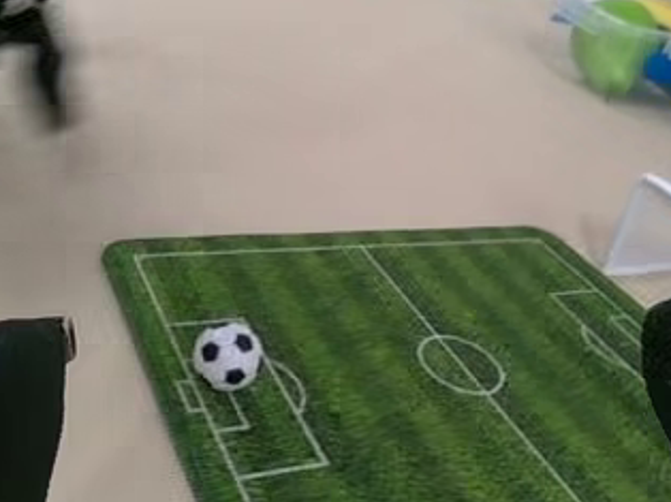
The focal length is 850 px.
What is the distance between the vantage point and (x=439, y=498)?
0.253m

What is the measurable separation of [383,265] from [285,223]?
54mm

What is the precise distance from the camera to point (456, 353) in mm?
324

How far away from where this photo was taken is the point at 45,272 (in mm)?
318

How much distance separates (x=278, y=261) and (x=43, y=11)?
0.516 ft

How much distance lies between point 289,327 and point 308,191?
130mm

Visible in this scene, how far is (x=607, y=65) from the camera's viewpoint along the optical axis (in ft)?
2.311

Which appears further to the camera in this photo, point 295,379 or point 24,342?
point 295,379

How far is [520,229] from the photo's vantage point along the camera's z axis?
0.436 metres

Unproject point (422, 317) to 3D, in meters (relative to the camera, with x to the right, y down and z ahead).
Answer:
(0.035, 0.027, 0.341)

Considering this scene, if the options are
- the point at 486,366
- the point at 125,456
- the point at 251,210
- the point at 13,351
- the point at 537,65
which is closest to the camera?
the point at 13,351

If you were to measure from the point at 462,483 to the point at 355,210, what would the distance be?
192mm

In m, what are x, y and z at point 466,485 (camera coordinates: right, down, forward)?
(0.041, 0.074, 0.261)

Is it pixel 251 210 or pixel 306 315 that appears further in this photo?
pixel 251 210

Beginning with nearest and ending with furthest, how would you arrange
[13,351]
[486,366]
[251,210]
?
[13,351], [486,366], [251,210]

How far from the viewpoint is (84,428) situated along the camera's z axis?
25.6 cm

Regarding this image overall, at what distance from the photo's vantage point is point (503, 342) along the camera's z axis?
1.106ft

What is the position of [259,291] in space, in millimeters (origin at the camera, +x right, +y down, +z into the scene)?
(-30, 16, 332)

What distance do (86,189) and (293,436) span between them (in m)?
0.179

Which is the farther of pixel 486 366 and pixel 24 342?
pixel 486 366

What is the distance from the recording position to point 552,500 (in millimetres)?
262

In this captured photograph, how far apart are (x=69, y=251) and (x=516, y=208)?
0.807 ft

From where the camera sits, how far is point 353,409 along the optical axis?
0.922 ft
